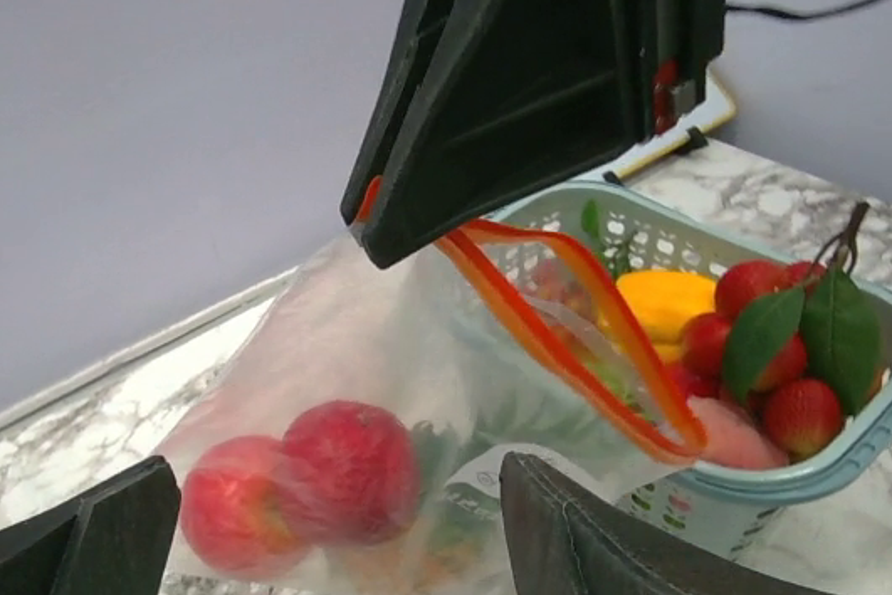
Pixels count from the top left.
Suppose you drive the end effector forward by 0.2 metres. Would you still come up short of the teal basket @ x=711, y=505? No
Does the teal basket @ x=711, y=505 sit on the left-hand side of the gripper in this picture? No
